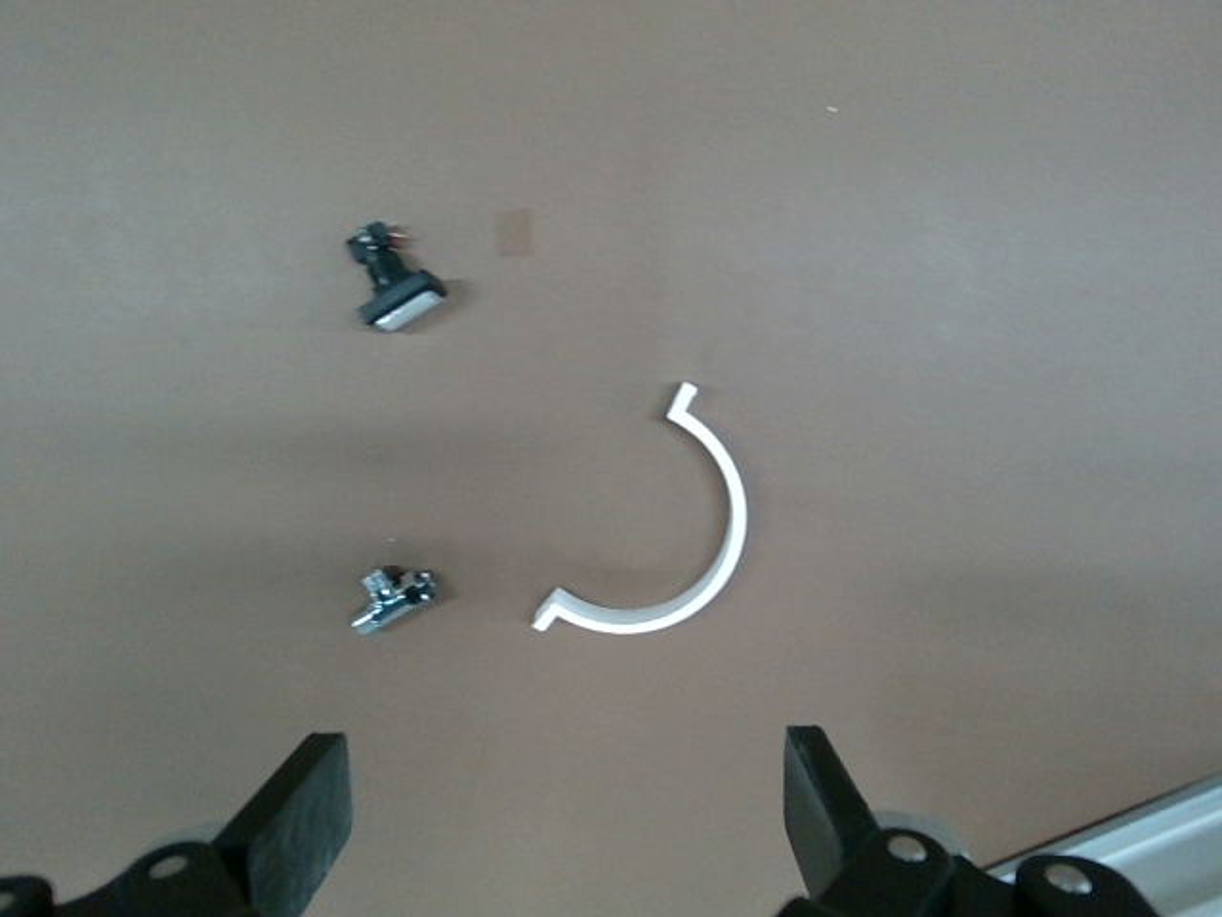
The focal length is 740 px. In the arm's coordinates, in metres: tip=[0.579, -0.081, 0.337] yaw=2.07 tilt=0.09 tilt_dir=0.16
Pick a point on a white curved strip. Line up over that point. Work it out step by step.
White curved strip: pixel (592, 616)
Where the gripper would land: (617, 470)
Error right in the image ≈ -0.018 m
Error up in the image ≈ -0.098 m
Image right, in the arm's axes = (cos(yaw), sin(yaw)) = (cos(2.07), sin(2.07)) = (-0.479, 0.878)
Image up, in the arm's axes = (-sin(yaw), cos(yaw)) = (-0.878, -0.479)
Move = error right × image right + error up × image up = -0.018 × (-0.479, 0.878) + (-0.098) × (-0.878, -0.479) = (0.095, 0.031) m
Goal = tip + move = (0.579, -0.081) + (0.095, 0.031) = (0.674, -0.050) m
Length of the move = √(0.095² + 0.031²) = 0.100 m
Already lined up (within 0.02 m)? 0.100 ≥ 0.02, so no
